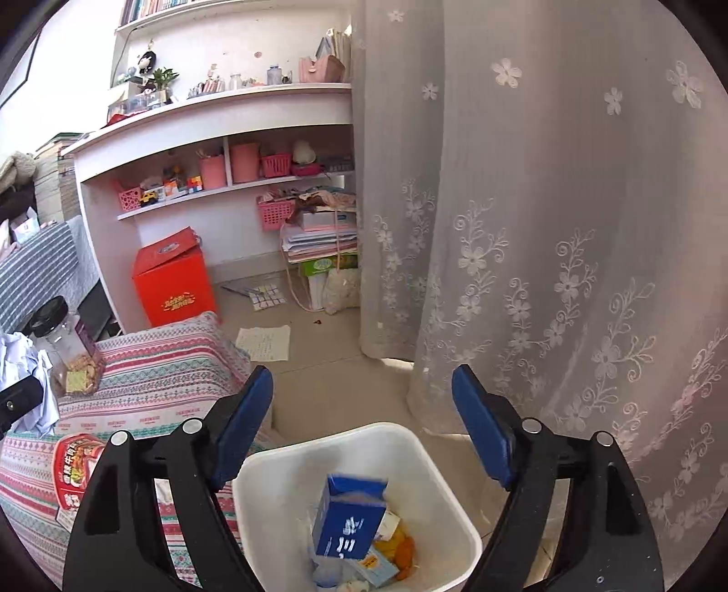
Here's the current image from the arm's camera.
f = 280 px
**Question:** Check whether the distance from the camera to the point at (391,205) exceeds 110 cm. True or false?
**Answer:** false

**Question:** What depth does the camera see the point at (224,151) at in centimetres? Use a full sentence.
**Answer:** The point at (224,151) sits 79.5 cm from the camera.

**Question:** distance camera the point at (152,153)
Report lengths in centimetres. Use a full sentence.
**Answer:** The range from the camera to the point at (152,153) is 52.5 cm.

